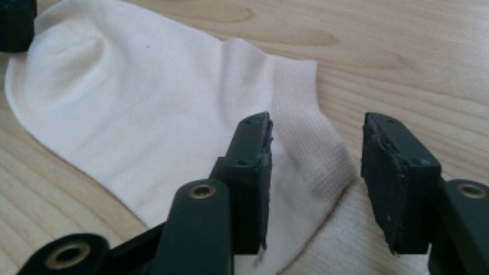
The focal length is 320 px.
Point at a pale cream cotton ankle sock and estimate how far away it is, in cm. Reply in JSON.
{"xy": [132, 90], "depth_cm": 15.2}
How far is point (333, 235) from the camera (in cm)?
10.7
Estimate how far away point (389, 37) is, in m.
0.15
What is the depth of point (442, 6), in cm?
15.6
